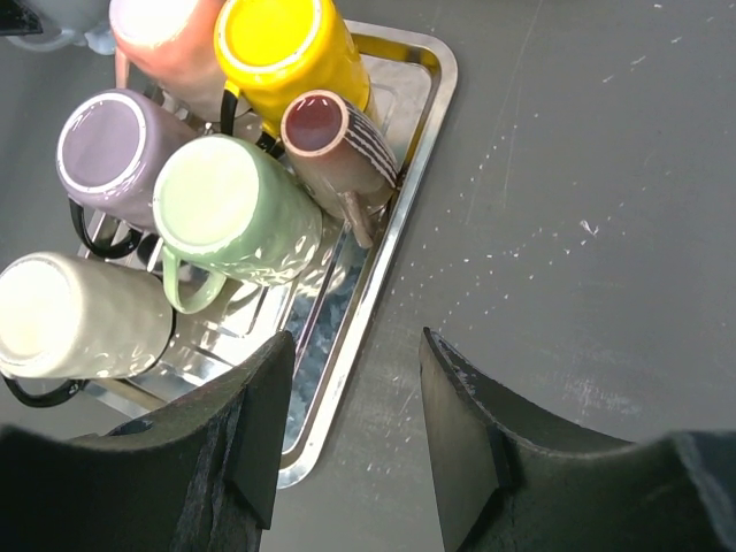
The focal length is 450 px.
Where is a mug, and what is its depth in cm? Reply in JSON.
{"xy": [234, 215], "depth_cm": 25.9}
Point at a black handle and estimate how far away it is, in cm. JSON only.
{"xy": [50, 399], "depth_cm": 34.2}
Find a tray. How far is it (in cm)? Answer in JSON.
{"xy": [326, 307], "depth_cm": 33.0}
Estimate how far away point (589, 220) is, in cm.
29.8
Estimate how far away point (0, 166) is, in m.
0.43
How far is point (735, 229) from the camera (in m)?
0.28
